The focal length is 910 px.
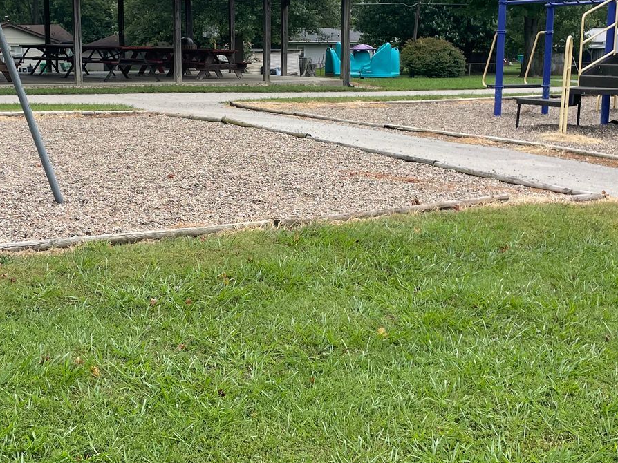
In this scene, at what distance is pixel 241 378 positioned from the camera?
336 cm

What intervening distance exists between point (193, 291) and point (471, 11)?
104 feet

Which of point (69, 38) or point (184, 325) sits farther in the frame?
point (69, 38)

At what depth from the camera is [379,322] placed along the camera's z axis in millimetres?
3997

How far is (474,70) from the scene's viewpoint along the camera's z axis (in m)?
38.9

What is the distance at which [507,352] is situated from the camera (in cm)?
371

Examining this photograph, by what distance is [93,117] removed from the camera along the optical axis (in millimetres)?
13714

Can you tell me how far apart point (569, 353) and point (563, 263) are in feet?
4.08

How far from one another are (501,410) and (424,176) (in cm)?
488

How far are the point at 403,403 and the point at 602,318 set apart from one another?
1340 millimetres

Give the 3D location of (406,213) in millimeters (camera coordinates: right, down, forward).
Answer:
(632, -118, 6012)

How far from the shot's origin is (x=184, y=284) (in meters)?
4.28

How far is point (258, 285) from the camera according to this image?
172 inches

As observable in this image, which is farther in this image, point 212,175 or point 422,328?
point 212,175

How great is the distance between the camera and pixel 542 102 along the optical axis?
13.1m

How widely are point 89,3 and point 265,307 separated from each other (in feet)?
142

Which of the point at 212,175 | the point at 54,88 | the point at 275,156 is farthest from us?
the point at 54,88

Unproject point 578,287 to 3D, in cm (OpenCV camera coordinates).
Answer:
(131, 27, 453)

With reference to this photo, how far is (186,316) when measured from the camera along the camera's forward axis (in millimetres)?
3933

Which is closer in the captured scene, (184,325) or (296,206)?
(184,325)

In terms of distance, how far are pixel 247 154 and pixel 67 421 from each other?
6340 mm

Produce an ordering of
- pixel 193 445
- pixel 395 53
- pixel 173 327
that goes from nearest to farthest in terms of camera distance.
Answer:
pixel 193 445
pixel 173 327
pixel 395 53

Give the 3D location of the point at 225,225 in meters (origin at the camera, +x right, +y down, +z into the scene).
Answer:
(-0.50, -0.04, 5.49)
